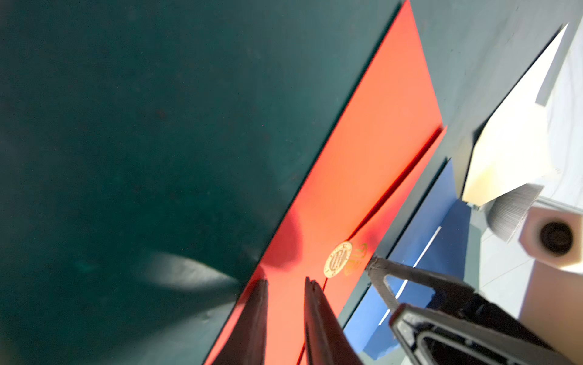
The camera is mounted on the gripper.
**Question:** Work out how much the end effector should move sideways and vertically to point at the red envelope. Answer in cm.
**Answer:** Go 5.4 cm to the right and 5.6 cm up.

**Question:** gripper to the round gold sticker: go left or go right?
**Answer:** That's right.

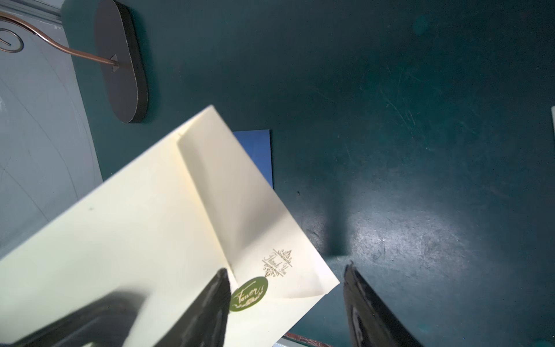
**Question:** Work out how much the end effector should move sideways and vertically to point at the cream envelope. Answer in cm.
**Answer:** Go 4.2 cm to the left and 3.3 cm up.

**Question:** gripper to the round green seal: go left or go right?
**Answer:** That's left.

